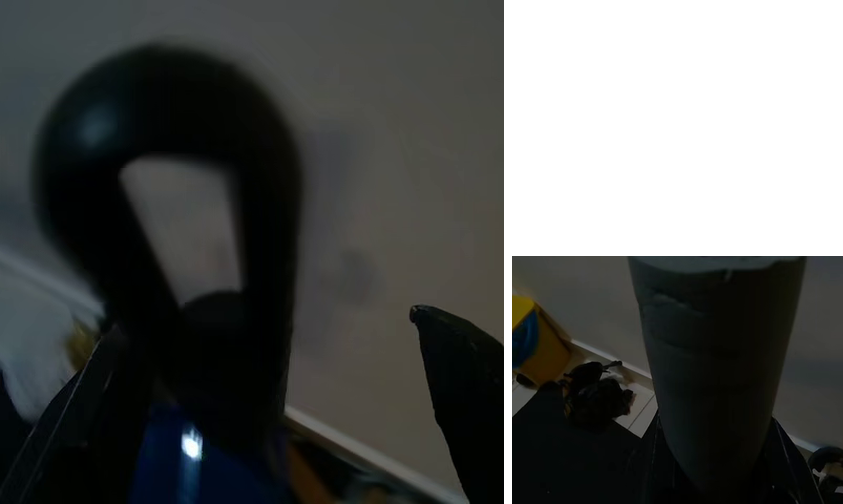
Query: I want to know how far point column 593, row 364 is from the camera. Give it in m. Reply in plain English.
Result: The z-distance from the camera to point column 593, row 364 is 0.918 m.
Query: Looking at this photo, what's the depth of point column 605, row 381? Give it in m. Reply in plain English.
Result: The range from the camera to point column 605, row 381 is 0.879 m.
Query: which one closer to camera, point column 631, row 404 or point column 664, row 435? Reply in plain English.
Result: Of point column 631, row 404 and point column 664, row 435, the camera is closer to point column 664, row 435.
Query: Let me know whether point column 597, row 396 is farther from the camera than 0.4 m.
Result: yep
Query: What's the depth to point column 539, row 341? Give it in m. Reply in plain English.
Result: From the look of it, point column 539, row 341 is 0.933 m from the camera.
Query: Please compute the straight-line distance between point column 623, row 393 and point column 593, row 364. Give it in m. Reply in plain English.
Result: From point column 623, row 393 to point column 593, row 364 it is 0.136 m.
